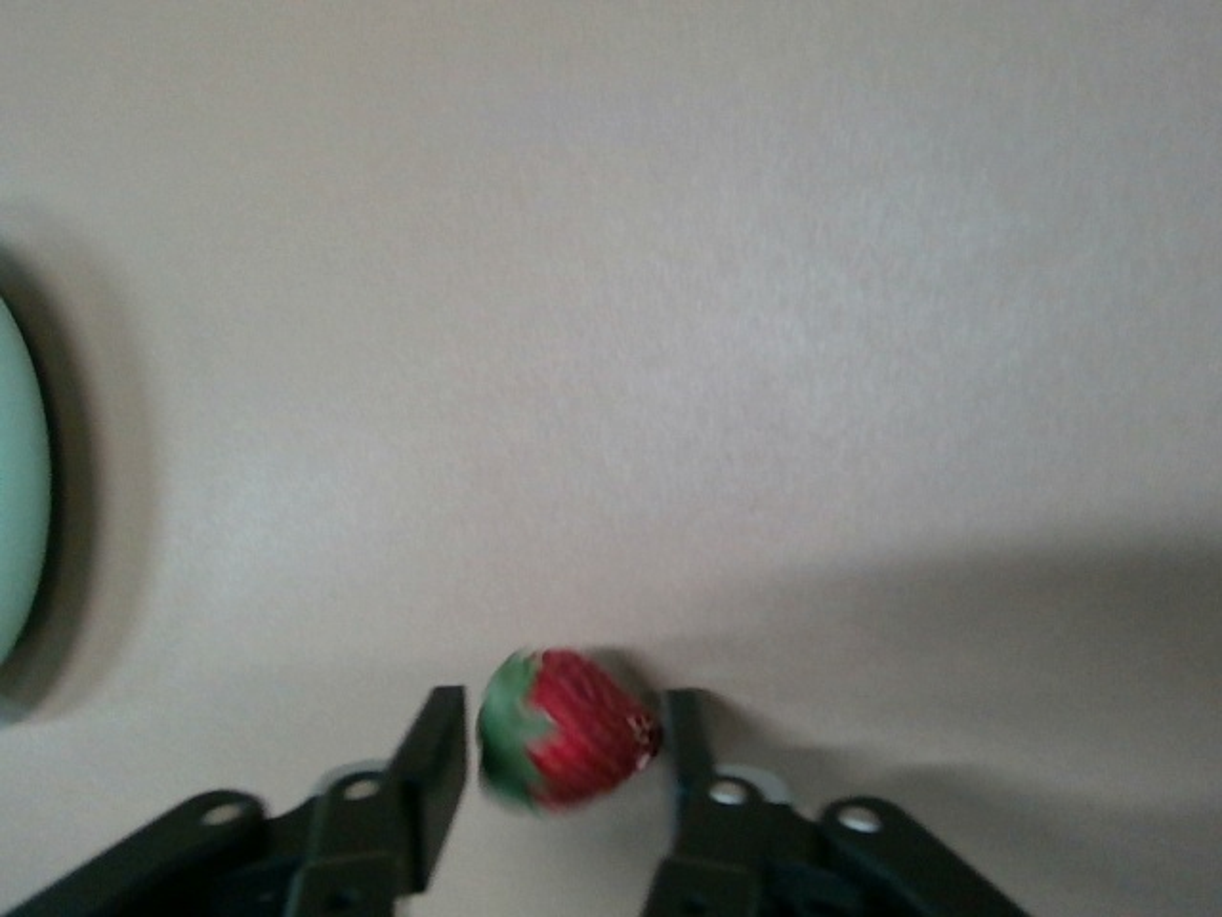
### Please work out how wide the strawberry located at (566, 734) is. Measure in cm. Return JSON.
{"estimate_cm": 3.1}

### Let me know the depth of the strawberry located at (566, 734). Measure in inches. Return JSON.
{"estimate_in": 5.3}

